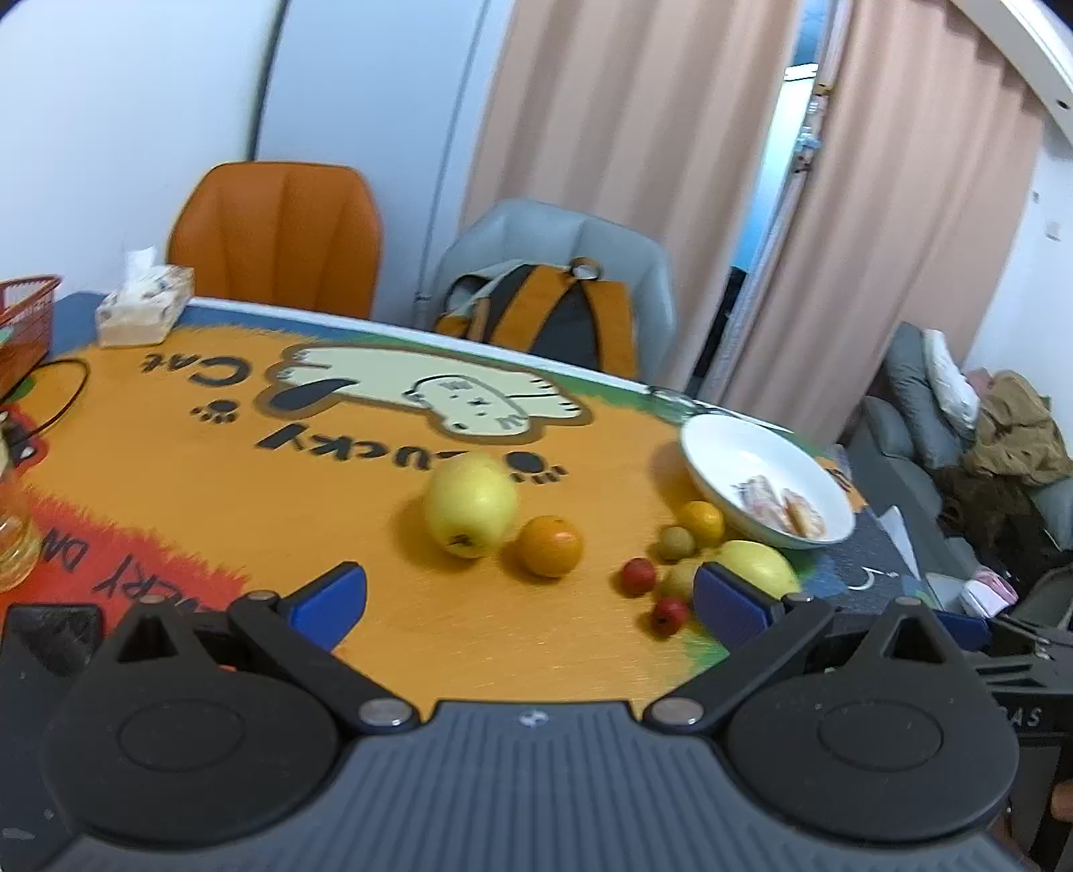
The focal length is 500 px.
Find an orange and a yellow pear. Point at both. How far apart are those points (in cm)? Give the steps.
Orange: pixel (549, 543), depth ~ 31.3 cm
Yellow pear: pixel (471, 501), depth ~ 29.6 cm
Gap in the image plane ~ 5.6 cm
Depth gap = 31.3 - 29.6 = 1.7 cm
Total distance = sqrt(gap in the image plane**2 + depth gap**2) = sqrt(5.6**2 + 1.7**2) = 5.9 cm
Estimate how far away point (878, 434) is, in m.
1.77
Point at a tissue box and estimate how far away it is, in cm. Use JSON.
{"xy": [139, 316], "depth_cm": 40.2}
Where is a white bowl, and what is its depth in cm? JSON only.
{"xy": [724, 449], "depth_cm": 51.6}
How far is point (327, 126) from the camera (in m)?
0.91
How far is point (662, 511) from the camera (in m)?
0.43
